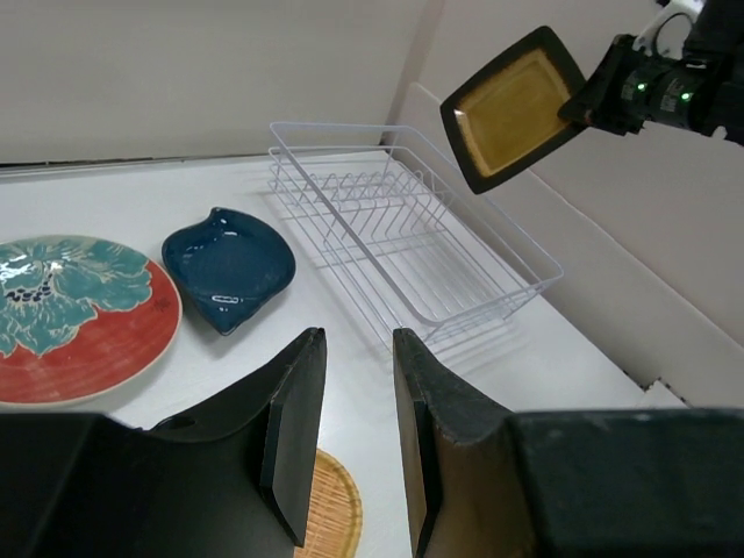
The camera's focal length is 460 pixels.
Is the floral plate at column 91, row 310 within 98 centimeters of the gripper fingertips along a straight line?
yep
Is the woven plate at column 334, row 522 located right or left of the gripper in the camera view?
left
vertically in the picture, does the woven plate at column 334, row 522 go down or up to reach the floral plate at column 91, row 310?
up
